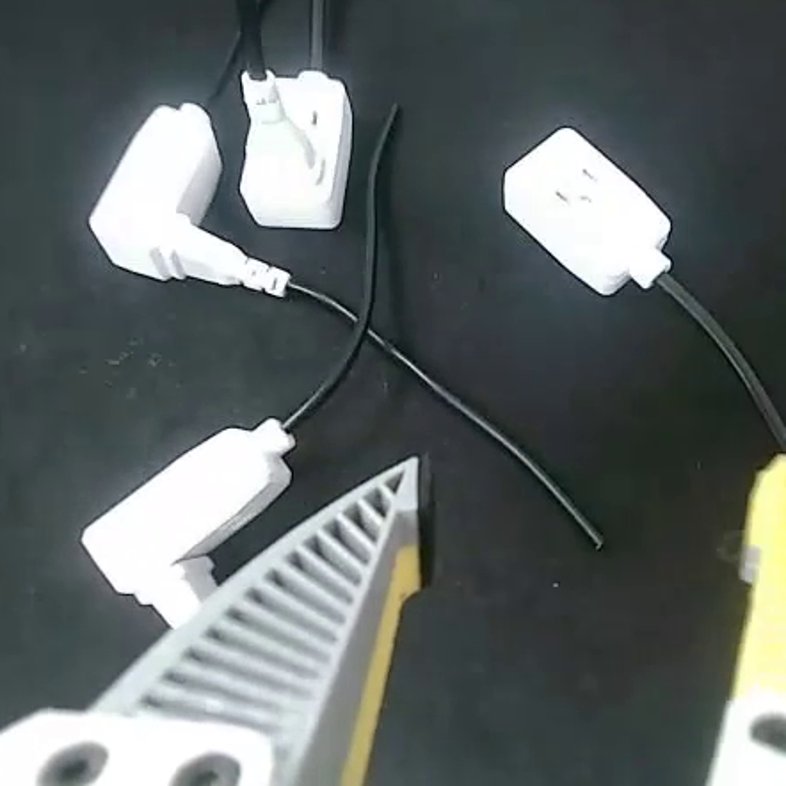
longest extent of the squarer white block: 2 inches.
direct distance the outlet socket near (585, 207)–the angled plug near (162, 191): 5 inches.
